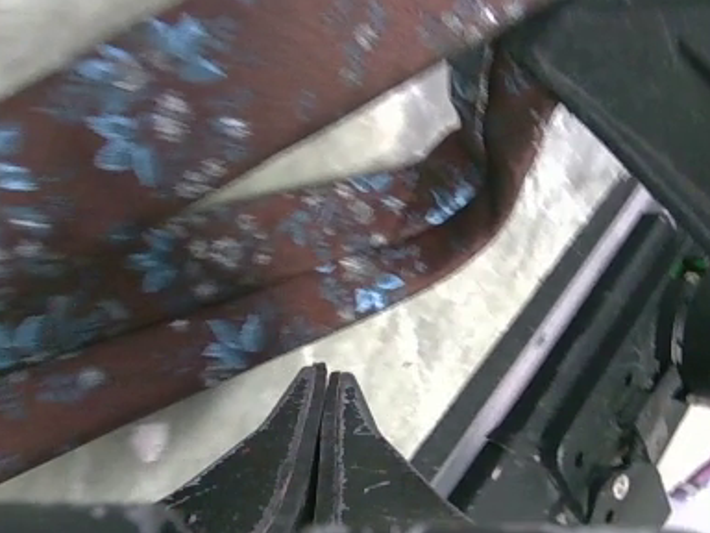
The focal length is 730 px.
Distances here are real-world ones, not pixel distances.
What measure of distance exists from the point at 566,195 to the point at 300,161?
0.386ft

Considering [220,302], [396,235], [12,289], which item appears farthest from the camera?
[396,235]

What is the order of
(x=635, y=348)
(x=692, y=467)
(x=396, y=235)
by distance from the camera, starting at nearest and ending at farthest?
1. (x=396, y=235)
2. (x=635, y=348)
3. (x=692, y=467)

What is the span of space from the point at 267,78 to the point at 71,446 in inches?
3.18

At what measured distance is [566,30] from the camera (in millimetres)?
148

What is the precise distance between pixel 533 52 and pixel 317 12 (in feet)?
0.163

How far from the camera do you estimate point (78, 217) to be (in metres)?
0.120

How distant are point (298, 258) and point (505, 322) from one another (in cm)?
9.7

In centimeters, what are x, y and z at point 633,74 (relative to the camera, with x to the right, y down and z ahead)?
(5.5, -3.8, 14.3)

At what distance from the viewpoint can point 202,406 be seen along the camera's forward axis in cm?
17.2

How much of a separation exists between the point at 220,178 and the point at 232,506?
0.064 metres

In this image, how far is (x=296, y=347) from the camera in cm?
17.5

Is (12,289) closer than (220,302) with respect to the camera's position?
Yes

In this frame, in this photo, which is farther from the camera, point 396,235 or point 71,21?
point 396,235

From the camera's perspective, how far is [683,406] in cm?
31.6

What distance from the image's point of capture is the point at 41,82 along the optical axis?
11.8cm

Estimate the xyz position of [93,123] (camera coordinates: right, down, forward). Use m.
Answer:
(-0.043, -0.023, 0.119)

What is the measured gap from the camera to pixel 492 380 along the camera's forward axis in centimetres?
24.8

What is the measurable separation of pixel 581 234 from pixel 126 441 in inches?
7.60

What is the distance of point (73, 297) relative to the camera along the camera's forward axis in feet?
0.465

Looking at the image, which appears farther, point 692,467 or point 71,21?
point 692,467

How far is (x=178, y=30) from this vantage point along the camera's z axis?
123 millimetres

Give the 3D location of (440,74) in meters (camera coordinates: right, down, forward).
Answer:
(0.025, -0.055, 0.212)
